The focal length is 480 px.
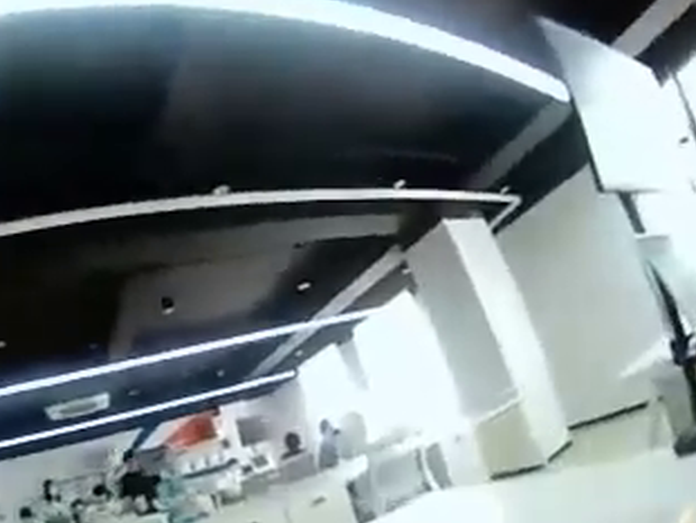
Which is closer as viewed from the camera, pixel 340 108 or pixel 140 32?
pixel 140 32

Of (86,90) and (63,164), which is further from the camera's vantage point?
(63,164)

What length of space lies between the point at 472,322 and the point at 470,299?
8.90 inches

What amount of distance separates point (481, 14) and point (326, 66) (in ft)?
3.60

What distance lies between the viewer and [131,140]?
249.2cm

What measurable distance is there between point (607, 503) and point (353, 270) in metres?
4.95

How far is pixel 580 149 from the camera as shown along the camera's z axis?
4.67 metres

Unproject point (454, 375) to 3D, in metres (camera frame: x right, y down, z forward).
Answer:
(1.174, 1.166, 4.913)

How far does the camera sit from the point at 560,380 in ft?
16.12

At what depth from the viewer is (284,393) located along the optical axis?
5552 mm

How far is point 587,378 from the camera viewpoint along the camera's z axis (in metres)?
4.66

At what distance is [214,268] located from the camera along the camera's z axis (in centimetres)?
404.3

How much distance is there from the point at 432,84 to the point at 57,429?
546.8 centimetres

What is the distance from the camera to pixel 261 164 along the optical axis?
10.716 feet

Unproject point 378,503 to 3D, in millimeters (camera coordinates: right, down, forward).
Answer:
(238, 1438, 2614)

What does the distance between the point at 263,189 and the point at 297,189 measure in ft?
0.82

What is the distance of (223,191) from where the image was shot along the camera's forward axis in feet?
9.67

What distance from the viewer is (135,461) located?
4.76 m

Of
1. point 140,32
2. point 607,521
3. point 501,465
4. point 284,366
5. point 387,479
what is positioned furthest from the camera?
point 284,366

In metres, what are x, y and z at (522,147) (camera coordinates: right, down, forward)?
(1.871, -1.255, 4.707)

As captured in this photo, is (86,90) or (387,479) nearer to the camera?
(86,90)

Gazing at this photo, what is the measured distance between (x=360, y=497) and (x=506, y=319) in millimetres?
2695

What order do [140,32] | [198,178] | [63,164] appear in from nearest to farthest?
[140,32] < [63,164] < [198,178]
